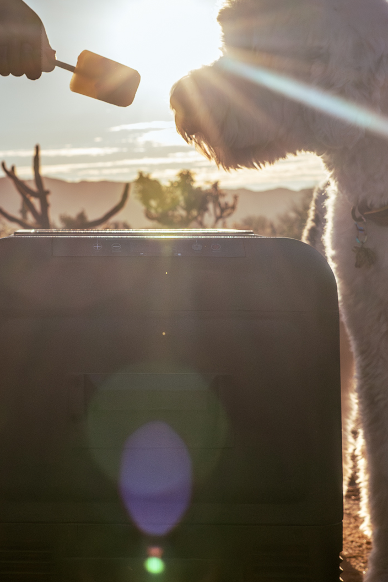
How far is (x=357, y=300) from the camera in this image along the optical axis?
7.78ft

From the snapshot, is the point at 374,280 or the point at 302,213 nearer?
the point at 374,280

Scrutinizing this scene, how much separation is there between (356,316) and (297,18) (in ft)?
2.85

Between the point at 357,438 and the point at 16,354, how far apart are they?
233 cm

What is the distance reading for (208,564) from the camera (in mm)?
1461

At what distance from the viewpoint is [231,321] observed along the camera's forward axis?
1.49 meters

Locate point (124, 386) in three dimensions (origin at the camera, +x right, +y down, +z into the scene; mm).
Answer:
(-127, 174, 1461)

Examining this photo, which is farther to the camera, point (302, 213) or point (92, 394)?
point (302, 213)

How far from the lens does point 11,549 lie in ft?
4.79

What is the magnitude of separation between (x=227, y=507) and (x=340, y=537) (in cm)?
24

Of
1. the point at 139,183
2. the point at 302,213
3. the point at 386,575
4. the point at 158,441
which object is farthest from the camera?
the point at 139,183

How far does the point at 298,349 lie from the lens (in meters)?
1.50

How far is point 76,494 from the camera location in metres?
1.46

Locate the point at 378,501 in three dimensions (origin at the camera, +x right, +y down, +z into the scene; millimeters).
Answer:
(526, 601, 2302)

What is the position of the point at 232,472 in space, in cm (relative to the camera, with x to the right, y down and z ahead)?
(7, 33, 147)

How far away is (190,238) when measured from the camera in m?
1.56

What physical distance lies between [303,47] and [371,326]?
816 millimetres

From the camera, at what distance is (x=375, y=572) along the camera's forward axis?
90.2 inches

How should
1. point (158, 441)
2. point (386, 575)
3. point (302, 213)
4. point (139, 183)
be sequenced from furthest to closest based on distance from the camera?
point (139, 183)
point (302, 213)
point (386, 575)
point (158, 441)

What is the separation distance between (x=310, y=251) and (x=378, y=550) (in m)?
1.17

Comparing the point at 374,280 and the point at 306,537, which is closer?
the point at 306,537

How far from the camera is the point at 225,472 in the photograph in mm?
1472

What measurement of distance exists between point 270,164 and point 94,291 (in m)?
1.28
